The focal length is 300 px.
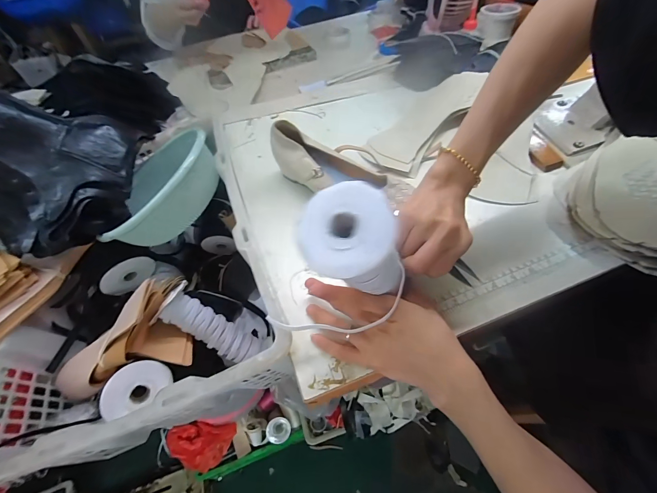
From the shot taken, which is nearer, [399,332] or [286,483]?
[399,332]

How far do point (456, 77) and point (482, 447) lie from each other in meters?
0.569

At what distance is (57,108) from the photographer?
0.670 m

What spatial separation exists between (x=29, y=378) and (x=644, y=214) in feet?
2.409

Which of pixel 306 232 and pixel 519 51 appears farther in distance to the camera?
pixel 519 51

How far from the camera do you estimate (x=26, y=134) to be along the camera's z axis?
37.1cm

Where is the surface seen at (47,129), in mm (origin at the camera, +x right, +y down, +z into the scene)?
(-366, -152, 389)

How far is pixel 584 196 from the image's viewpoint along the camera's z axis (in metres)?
0.362

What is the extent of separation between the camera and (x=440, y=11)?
0.835 meters

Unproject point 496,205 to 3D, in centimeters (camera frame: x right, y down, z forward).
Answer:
(22.5, -5.4, 39.8)

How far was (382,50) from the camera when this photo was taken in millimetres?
897

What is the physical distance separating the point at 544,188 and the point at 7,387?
0.707m

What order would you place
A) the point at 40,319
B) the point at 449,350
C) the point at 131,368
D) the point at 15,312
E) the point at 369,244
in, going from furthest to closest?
the point at 40,319, the point at 15,312, the point at 131,368, the point at 449,350, the point at 369,244

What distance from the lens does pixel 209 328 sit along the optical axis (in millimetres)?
379

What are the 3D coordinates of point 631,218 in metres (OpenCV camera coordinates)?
(0.333, -0.031, 0.328)

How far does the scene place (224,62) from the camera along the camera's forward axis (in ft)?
2.894

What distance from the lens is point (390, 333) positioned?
0.265 metres

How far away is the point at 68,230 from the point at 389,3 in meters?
1.289

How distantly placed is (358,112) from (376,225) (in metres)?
0.462

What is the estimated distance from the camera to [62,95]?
659 millimetres

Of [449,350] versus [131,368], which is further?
[131,368]

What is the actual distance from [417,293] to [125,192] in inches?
16.25

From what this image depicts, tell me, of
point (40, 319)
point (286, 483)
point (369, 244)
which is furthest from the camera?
point (286, 483)
